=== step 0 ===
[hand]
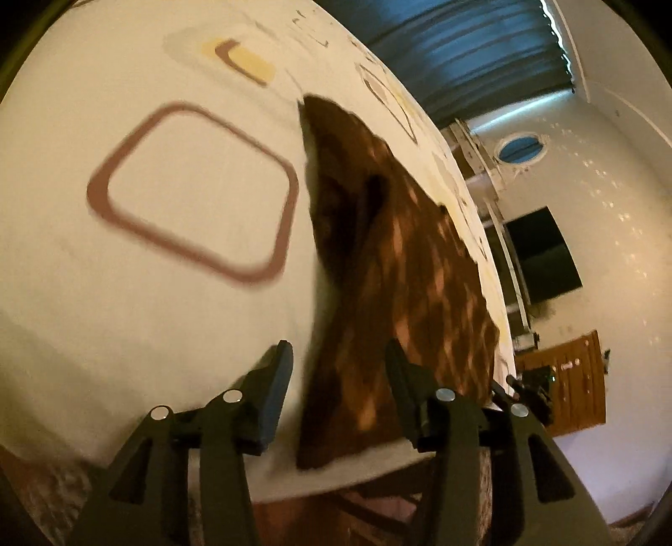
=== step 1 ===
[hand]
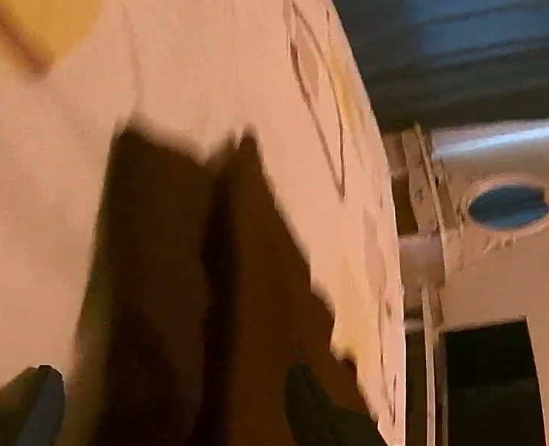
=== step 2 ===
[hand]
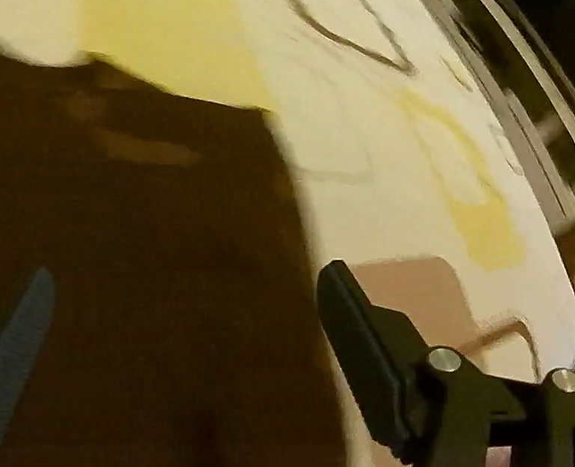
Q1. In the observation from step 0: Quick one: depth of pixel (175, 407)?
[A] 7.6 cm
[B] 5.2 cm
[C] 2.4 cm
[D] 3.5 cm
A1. A

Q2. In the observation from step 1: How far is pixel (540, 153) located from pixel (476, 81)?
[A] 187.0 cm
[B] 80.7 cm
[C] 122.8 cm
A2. B

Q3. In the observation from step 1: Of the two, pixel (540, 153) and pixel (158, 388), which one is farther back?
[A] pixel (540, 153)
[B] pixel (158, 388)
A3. A

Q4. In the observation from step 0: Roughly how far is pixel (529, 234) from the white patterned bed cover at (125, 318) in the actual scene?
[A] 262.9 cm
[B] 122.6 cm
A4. A

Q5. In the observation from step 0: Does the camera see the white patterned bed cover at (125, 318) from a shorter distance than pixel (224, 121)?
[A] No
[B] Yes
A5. B

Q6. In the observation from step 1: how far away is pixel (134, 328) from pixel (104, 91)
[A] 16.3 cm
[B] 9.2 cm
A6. B

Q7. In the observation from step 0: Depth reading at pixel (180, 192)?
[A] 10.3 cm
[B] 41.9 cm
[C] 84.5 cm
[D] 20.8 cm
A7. A

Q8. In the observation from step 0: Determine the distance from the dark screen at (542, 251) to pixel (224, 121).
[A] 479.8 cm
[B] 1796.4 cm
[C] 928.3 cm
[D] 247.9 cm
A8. D

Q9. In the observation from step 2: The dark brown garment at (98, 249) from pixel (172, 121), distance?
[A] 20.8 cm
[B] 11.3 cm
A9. B

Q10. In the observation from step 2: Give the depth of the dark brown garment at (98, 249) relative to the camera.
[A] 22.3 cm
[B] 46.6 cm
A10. A

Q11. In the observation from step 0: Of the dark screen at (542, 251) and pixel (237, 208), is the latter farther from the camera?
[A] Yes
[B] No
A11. B

